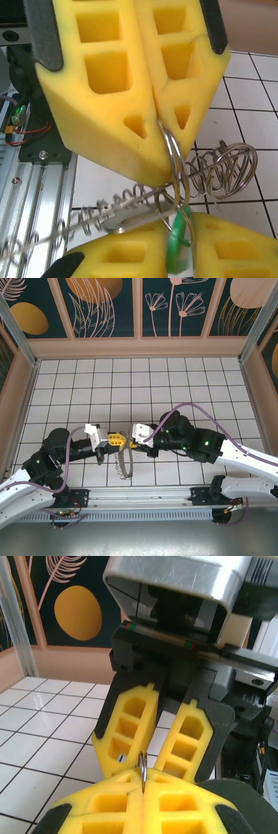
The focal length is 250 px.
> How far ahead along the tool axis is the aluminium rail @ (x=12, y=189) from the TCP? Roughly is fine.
approx. 200 mm
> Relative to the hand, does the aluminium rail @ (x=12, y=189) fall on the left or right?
left
